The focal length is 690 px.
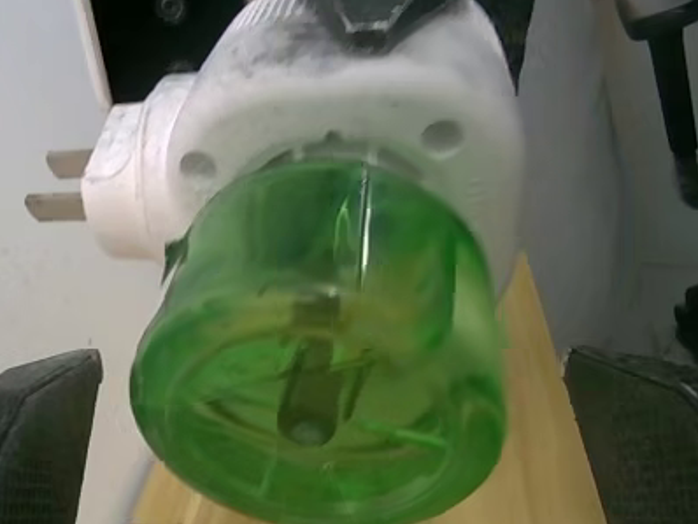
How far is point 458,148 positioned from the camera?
0.101m

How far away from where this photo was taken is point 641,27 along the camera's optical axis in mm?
944

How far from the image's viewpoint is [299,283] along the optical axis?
3.11 inches

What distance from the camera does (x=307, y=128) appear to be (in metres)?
0.099

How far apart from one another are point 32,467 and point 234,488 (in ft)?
0.102

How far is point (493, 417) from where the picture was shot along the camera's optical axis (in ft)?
0.295

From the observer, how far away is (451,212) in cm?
9.7

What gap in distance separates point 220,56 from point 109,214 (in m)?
0.032

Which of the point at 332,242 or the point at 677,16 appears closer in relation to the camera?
the point at 332,242

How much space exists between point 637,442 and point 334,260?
0.043 meters

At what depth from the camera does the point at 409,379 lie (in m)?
0.085

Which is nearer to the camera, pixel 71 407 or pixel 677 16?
pixel 71 407

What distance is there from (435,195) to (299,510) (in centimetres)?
4.9

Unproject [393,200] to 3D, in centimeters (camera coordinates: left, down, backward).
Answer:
(-0.5, -0.8, -9.0)

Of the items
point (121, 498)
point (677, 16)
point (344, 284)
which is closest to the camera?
point (344, 284)

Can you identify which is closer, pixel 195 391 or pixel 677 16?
pixel 195 391

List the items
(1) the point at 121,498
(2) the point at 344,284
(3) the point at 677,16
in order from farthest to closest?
(3) the point at 677,16
(1) the point at 121,498
(2) the point at 344,284

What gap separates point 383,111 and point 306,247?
0.026 meters

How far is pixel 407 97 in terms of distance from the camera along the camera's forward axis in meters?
0.097

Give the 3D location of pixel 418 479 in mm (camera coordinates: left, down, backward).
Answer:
(-9, 29, -93)

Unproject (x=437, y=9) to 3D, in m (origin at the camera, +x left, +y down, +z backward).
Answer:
(-0.013, -0.037, -0.106)

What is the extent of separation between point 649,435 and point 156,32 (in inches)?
6.24

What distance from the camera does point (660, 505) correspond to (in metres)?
0.081
